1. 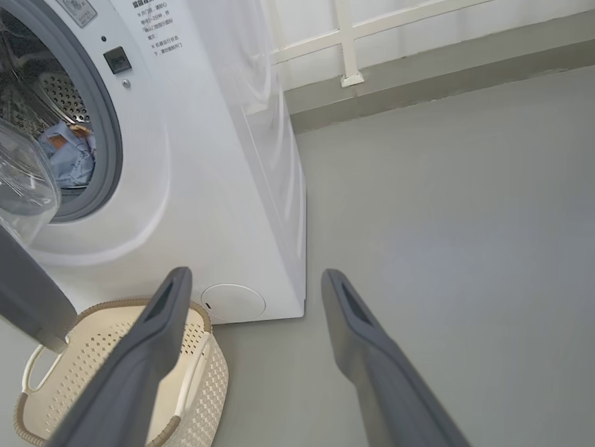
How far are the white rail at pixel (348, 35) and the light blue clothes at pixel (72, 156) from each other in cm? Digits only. 79.7
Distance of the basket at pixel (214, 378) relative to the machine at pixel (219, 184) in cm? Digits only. 24.5
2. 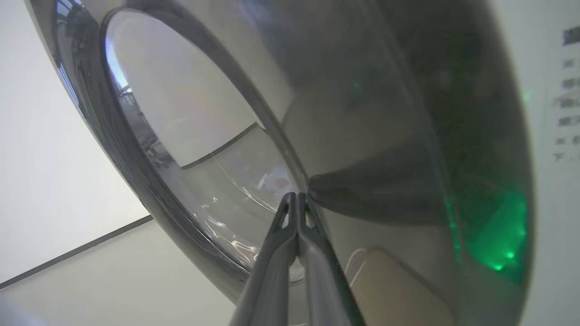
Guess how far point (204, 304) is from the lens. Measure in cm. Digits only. 61.9
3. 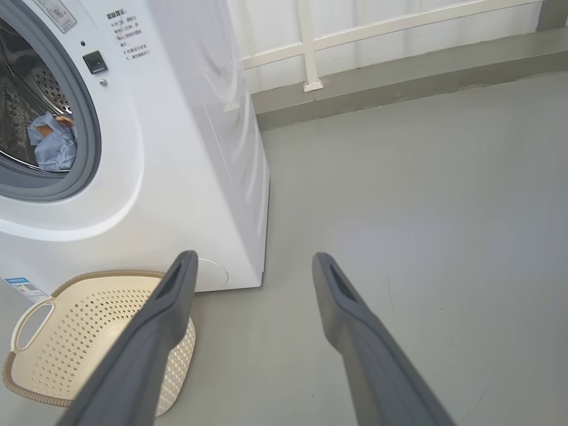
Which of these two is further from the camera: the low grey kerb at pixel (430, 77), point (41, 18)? low grey kerb at pixel (430, 77)
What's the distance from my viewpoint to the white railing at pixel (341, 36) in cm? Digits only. 92.5
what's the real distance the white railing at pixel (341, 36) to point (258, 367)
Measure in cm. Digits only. 95.4
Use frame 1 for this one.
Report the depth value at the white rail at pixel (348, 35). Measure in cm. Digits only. 91.8
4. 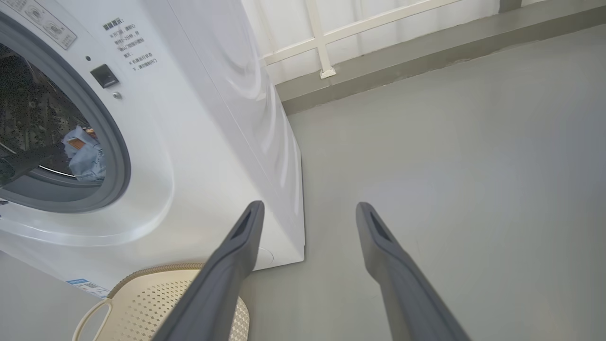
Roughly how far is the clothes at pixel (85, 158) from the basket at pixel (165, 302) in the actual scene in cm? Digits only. 33.4
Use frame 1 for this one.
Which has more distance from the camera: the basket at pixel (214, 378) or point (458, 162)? point (458, 162)
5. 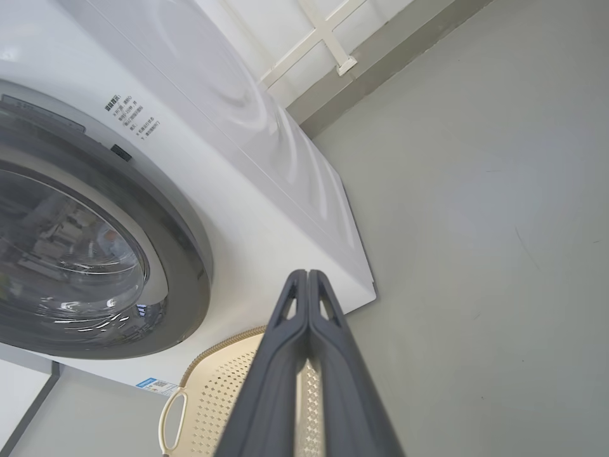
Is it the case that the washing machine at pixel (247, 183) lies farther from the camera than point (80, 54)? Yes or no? Yes
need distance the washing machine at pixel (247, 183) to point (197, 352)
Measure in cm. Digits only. 39.1
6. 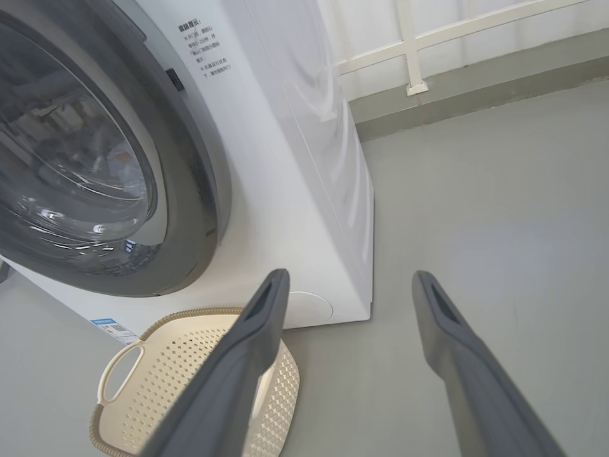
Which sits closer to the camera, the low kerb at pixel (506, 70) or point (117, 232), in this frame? point (117, 232)
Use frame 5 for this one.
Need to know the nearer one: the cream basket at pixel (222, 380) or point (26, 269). point (26, 269)
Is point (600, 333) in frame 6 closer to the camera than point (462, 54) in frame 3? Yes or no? Yes
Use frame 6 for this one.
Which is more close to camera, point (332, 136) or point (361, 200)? point (332, 136)
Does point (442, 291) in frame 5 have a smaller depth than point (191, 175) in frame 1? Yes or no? No
